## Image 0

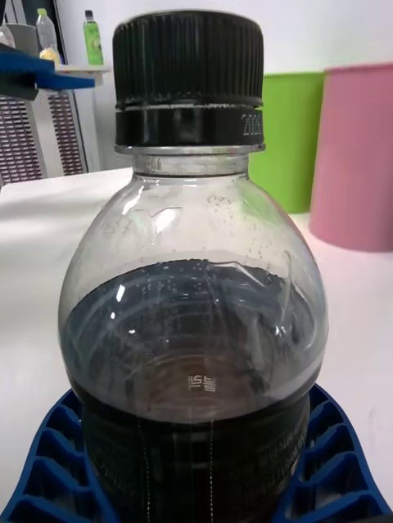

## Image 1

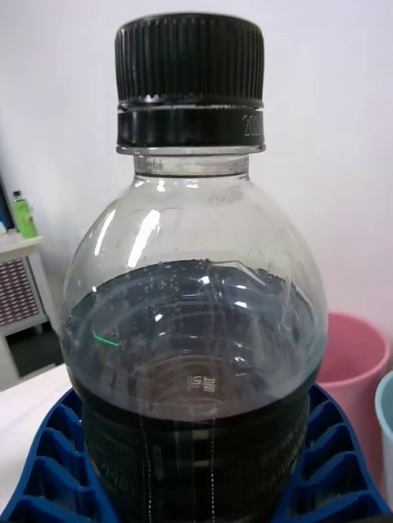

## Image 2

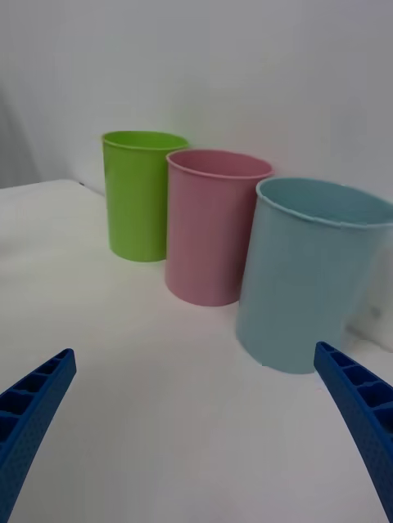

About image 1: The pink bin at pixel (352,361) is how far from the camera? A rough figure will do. 413 mm
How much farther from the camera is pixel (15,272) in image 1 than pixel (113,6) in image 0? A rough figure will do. 1521 mm
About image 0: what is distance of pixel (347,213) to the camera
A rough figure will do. 427 mm
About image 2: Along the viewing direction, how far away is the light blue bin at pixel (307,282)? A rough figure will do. 358 mm
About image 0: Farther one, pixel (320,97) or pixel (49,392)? Pixel (320,97)
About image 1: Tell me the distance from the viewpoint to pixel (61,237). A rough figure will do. 1623 mm
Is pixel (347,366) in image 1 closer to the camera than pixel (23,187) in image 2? Yes
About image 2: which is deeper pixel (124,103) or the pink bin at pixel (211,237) Pixel (124,103)
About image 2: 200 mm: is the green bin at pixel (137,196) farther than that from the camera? Yes
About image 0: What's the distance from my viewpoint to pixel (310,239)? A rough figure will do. 479 mm
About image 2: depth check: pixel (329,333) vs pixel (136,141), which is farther Pixel (136,141)
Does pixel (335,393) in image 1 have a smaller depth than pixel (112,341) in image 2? Yes
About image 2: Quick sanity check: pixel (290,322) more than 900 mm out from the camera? No
